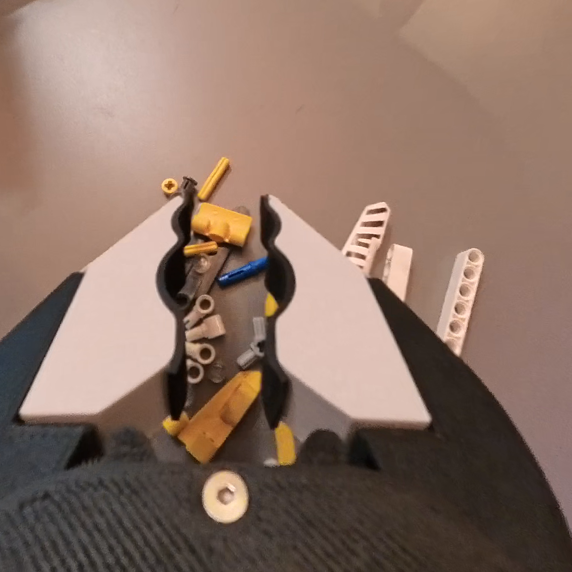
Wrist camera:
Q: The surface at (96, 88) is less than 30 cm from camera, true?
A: Yes
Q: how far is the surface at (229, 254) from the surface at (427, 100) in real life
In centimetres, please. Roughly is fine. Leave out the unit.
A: 13
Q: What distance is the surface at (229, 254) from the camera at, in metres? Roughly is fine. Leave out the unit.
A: 0.17
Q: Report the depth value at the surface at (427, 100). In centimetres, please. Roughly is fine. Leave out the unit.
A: 20
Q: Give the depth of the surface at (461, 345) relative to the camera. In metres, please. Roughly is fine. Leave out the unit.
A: 0.18
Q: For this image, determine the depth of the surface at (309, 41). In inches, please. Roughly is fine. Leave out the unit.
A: 8
